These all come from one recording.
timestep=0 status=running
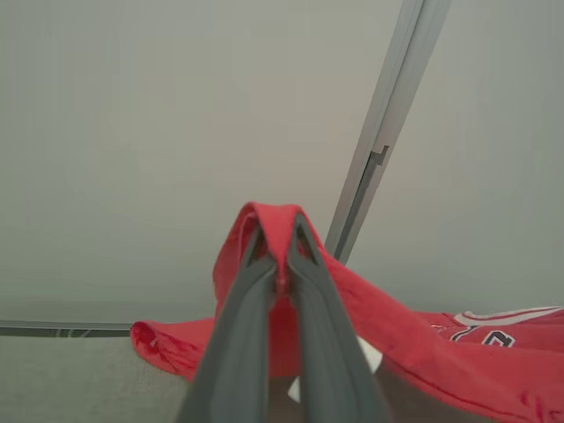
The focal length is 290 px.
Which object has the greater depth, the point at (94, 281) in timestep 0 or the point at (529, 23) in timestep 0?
The point at (94, 281) in timestep 0
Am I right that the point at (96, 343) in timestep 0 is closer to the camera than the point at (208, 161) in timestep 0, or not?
Yes
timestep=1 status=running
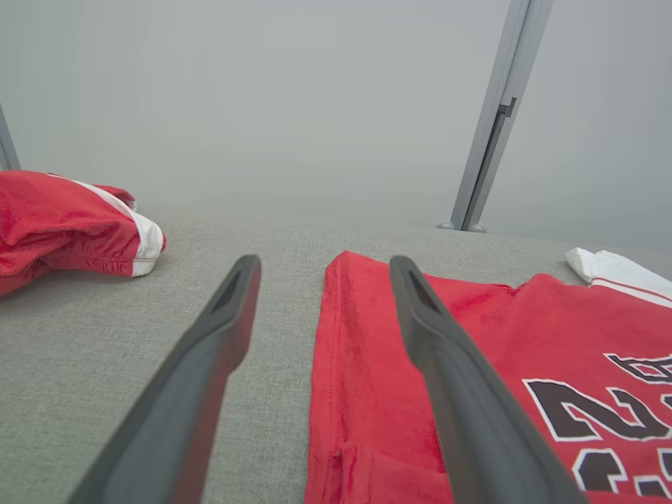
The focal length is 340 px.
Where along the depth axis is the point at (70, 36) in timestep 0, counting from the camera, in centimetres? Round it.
Approx. 33 centimetres
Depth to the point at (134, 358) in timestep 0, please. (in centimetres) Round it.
Approx. 25 centimetres
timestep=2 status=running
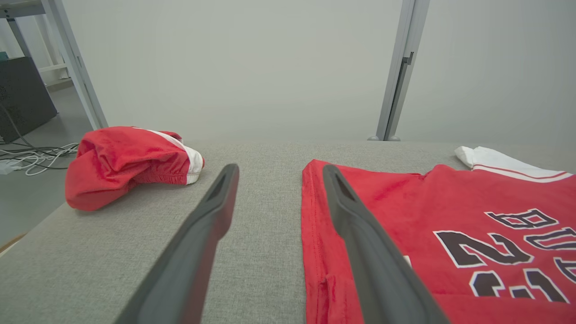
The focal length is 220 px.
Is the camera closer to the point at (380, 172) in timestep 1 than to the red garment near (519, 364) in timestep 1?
No
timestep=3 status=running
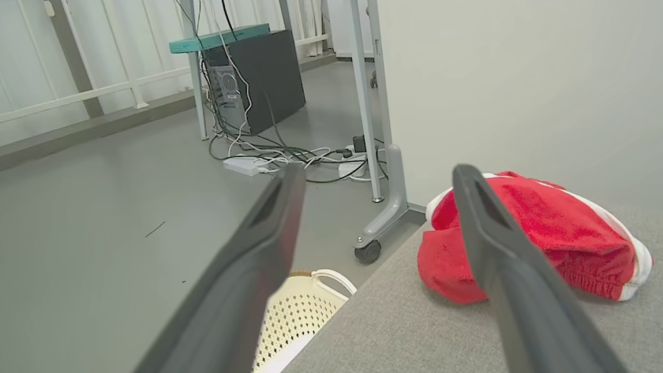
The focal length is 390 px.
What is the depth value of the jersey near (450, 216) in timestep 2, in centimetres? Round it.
Approx. 25 centimetres
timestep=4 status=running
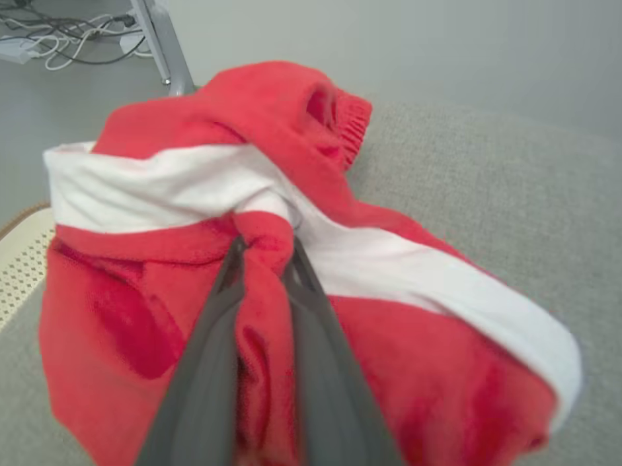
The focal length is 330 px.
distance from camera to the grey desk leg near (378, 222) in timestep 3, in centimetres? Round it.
Approx. 102 centimetres
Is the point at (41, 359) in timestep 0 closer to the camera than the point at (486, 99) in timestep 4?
Yes
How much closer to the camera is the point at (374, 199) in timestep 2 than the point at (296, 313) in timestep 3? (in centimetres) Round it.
46 centimetres
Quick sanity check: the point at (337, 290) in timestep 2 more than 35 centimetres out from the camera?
No
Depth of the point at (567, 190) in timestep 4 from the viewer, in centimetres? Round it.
Approx. 17 centimetres
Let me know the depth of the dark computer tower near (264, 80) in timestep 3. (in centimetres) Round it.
Approx. 193 centimetres
